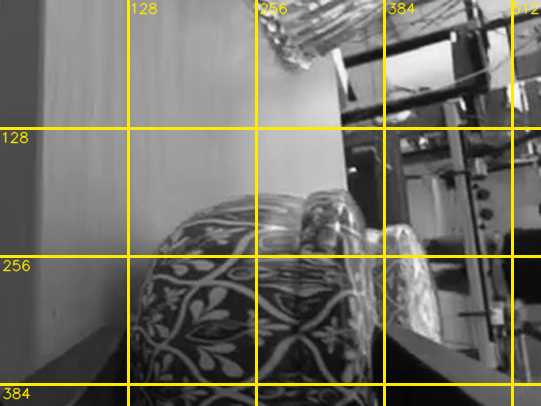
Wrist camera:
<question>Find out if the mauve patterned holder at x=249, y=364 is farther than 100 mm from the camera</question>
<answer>Nope</answer>
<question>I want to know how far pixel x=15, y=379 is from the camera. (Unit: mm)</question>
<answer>90 mm</answer>
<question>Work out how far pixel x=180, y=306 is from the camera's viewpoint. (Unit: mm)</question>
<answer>91 mm</answer>
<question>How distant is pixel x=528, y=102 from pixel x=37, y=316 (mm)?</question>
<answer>3614 mm</answer>
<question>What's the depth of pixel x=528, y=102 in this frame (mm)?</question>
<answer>3382 mm</answer>
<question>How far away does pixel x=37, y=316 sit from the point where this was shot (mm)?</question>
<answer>93 mm</answer>
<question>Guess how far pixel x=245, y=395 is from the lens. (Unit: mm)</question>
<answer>85 mm</answer>
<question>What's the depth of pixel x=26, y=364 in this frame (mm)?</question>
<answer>90 mm</answer>
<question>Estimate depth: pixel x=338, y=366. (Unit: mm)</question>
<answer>84 mm</answer>
